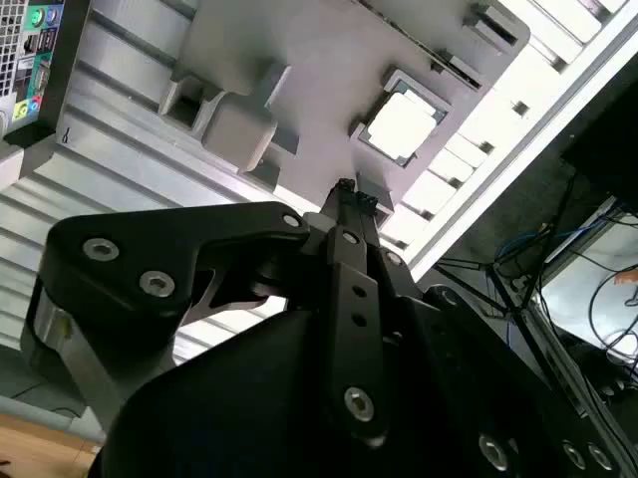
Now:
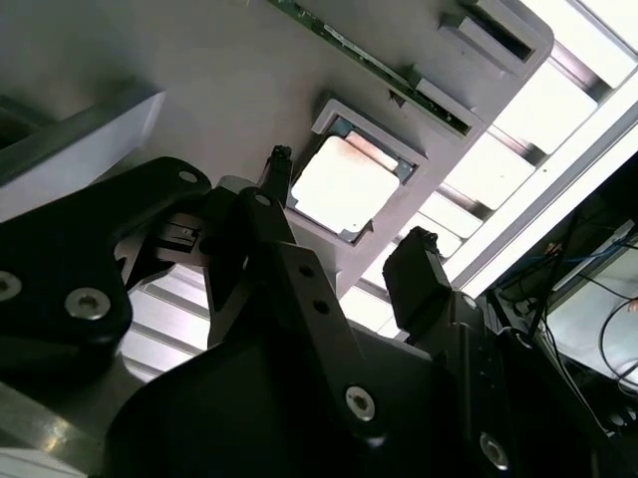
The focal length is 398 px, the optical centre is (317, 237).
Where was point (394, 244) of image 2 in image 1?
[428, 171]
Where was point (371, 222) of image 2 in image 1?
[416, 151]
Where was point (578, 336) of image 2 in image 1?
[570, 308]
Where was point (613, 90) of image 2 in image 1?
[568, 64]
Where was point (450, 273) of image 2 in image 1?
[464, 194]
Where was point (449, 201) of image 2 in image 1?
[466, 140]
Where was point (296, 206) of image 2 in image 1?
[369, 140]
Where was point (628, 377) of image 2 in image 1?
[615, 347]
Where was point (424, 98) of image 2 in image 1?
[454, 67]
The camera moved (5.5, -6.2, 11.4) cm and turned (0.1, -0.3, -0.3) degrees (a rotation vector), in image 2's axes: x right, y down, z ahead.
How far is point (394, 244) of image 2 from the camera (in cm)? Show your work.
Match in image 1: (428, 171)
Lens distortion: small
With the camera's turn undone = (428, 171) rotated by (-0.1, 0.3, 0.3) degrees = (431, 172)
Parallax in y = 172 − 244 = -72 px
Pixels from centre = 172 − 237 = -65 px
Depth = (focal length × move down − pixels from centre × move ahead) ÷ parallax = (398 × (-6.2) − (-65) × 11.4) ÷ (-72) = (-2467.6 − (-741)) ÷ (-72) = -1726.6 ÷ (-72) = 24.0 cm
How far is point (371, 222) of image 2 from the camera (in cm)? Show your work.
Match in image 1: (416, 151)
Lens distortion: small
With the camera's turn undone = (416, 151) rotated by (-0.1, 0.3, 0.3) degrees = (419, 152)
Parallax in y = 152 − 222 = -70 px
Pixels from centre = 152 − 237 = -85 px
Depth = (focal length × move down − pixels from centre × move ahead) ÷ parallax = (398 × (-6.2) − (-85) × 11.4) ÷ (-70) = (-2467.6 − (-969)) ÷ (-70) = -1498.6 ÷ (-70) = 21.4 cm
